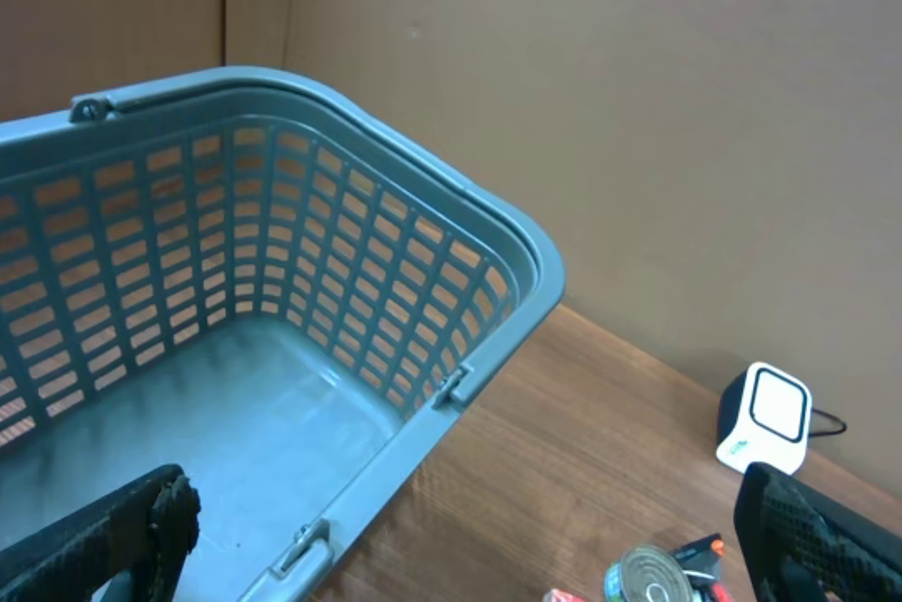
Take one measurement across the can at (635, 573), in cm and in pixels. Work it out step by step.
Physical span ~ 7.2 cm
Edges: (607, 573), (682, 573)
Span in pixels = 682 - 607 = 75 px
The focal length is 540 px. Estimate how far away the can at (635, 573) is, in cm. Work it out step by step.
Depth = focal length * physical span / span in pixels = 540 * 7.2 / 75 = 51.8 cm
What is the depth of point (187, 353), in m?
0.505
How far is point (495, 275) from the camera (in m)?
0.402
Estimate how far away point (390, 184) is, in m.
0.420
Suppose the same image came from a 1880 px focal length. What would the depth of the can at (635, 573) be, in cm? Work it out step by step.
Depth = focal length * physical span / span in pixels = 1880 * 7.2 / 75 = 180.5 cm
